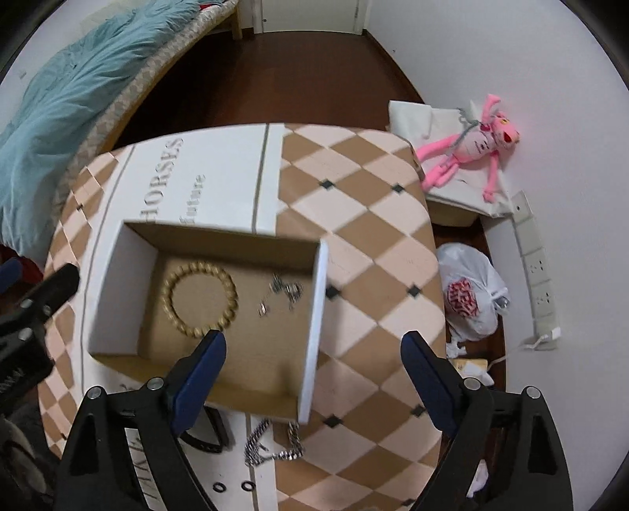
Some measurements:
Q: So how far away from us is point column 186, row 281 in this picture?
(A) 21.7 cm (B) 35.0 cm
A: A
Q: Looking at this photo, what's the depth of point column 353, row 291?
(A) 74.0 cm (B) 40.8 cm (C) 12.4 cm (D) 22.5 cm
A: D
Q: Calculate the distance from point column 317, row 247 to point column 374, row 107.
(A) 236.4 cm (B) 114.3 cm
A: B
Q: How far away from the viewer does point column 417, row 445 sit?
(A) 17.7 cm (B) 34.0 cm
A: A
